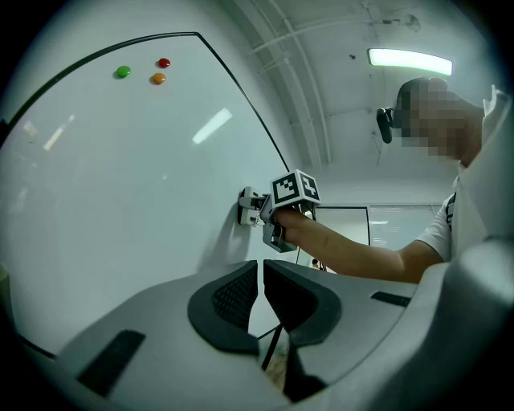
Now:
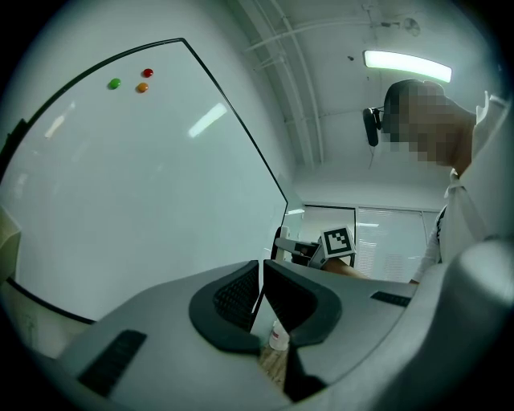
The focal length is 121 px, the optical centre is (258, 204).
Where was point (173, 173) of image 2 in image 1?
[202, 185]
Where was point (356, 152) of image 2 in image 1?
[362, 151]
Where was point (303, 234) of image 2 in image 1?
hidden
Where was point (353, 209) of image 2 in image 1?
[365, 208]
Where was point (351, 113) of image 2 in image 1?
[356, 112]
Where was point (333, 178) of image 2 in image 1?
[342, 178]
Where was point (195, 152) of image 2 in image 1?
[225, 159]
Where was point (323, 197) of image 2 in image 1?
[333, 198]
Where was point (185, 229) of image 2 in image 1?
[220, 251]
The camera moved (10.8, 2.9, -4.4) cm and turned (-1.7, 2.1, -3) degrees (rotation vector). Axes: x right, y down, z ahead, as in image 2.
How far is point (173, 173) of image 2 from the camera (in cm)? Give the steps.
Same point in image 1: (202, 185)
Lens distortion: too large to triangulate
Depth by eye ≈ 29.4 cm
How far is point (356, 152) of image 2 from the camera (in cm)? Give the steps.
Same point in image 1: (362, 151)
Lens distortion: too large to triangulate
Depth by eye ≈ 214.3 cm
